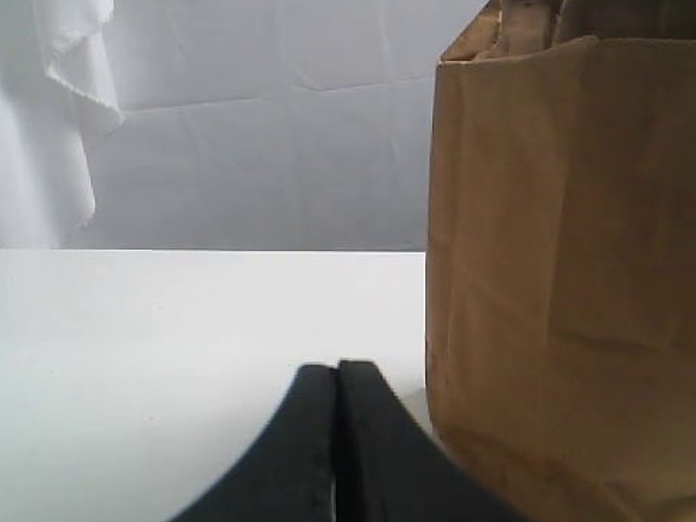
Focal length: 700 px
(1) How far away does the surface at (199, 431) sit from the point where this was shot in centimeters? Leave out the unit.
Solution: 43.6
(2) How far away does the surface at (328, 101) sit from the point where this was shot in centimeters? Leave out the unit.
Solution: 86.0
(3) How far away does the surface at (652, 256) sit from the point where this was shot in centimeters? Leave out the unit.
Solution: 26.0
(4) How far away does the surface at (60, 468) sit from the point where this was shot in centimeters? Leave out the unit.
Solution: 41.0
